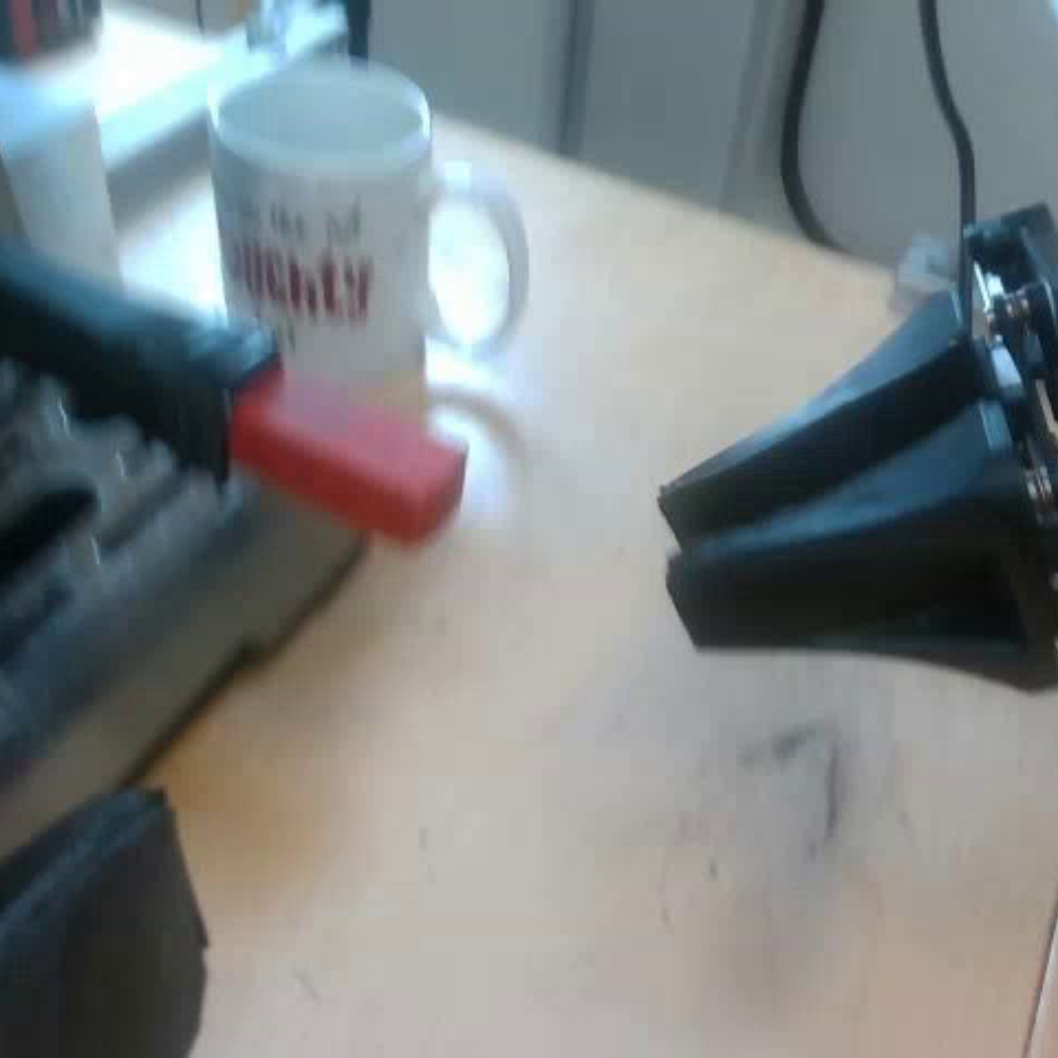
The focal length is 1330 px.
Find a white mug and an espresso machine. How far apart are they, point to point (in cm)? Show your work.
White mug: pixel (327, 181), depth ≈ 47.2 cm
Espresso machine: pixel (89, 571), depth ≈ 37.0 cm
Gap in the image plane ≈ 14.3 cm
Depth gap = 47.2 - 37.0 = 10.2 cm
Straight-line distance = sqrt(gap in the image plane^2 + depth gap^2) = sqrt(14.3^2 + 10.2^2) = 17.6 cm
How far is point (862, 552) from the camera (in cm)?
24.4
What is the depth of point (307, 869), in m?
0.376
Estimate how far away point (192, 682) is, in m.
0.387
